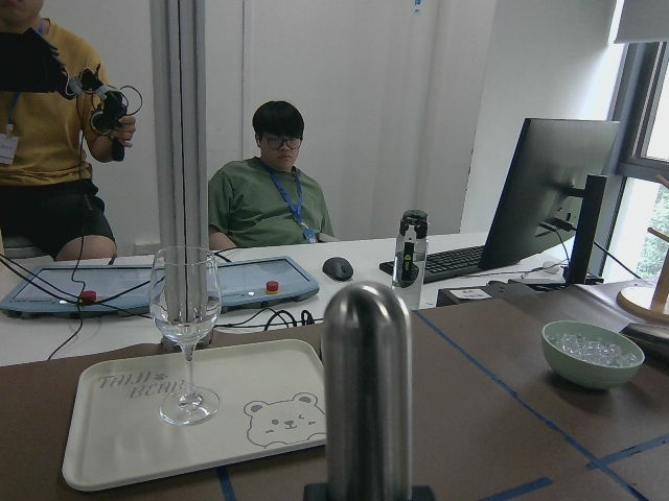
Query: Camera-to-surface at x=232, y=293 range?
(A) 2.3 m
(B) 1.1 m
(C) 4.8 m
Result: (B)
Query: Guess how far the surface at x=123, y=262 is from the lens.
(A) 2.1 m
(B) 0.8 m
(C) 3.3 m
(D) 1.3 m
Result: (D)
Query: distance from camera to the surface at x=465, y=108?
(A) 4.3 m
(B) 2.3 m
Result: (B)
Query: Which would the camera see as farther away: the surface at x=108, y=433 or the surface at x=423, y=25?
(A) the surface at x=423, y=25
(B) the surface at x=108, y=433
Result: (A)
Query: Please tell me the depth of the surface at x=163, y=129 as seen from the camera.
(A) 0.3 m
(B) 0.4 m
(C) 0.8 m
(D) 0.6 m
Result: (D)
